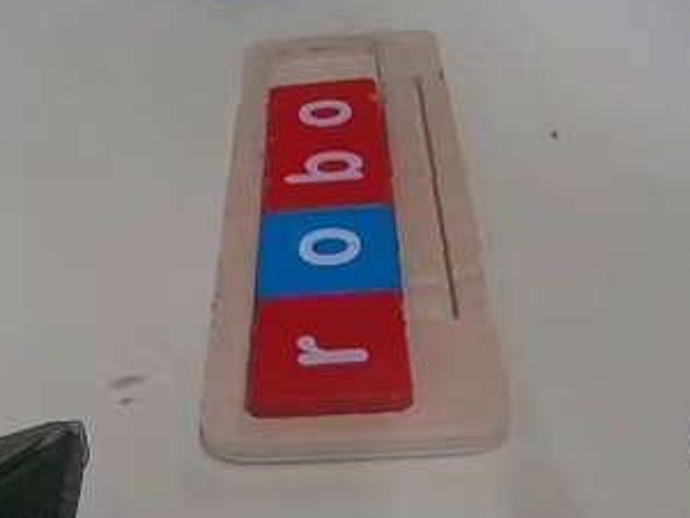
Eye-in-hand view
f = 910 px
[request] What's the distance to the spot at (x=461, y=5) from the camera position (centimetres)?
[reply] 32.9 cm.
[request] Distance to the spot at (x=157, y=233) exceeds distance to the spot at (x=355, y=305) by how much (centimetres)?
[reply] 4.3 cm.
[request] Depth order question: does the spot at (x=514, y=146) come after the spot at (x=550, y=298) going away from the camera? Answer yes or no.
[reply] Yes.
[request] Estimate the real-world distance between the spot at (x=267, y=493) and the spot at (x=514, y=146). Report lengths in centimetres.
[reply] 13.3 cm.
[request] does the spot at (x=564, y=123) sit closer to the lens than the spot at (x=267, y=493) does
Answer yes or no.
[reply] No.
